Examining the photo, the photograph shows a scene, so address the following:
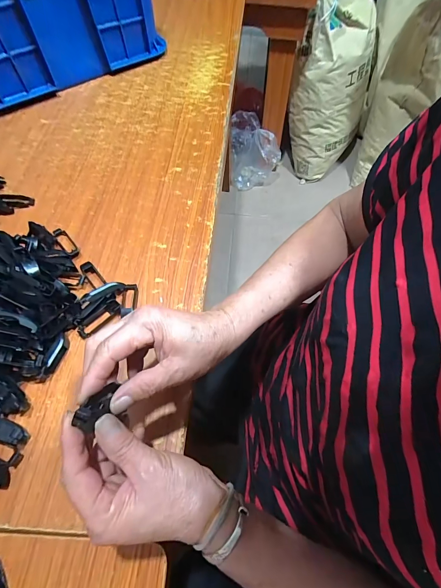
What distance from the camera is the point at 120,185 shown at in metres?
0.50

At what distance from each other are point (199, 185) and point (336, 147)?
95.1 centimetres

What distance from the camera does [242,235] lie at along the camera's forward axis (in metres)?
1.20

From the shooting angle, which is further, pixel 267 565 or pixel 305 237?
pixel 305 237

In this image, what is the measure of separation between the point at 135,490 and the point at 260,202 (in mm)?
1174

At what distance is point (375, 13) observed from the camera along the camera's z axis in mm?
1026

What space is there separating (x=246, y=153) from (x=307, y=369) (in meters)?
1.12

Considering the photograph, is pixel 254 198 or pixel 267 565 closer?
pixel 267 565

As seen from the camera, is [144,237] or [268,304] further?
[144,237]

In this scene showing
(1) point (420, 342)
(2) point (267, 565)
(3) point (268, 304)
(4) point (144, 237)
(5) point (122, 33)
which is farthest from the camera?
(5) point (122, 33)

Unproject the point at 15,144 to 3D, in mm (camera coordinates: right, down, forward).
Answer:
(-336, -247, 554)

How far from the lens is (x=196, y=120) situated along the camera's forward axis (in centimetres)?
57.0

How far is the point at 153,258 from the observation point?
1.419 feet

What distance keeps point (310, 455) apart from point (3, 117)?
2.327ft

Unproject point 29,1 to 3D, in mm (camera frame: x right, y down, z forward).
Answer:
(-289, -448, 520)

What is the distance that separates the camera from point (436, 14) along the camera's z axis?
77.2 centimetres

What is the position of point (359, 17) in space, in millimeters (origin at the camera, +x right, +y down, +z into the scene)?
(446, -871, 970)

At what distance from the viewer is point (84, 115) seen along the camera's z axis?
0.59 meters

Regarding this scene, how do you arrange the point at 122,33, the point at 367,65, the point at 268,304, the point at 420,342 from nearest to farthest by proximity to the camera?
the point at 420,342 → the point at 268,304 → the point at 122,33 → the point at 367,65

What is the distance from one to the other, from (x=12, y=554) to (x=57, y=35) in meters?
0.73

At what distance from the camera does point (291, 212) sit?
1.23 metres

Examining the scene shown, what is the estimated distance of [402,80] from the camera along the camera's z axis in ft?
3.29

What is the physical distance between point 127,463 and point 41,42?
677 mm
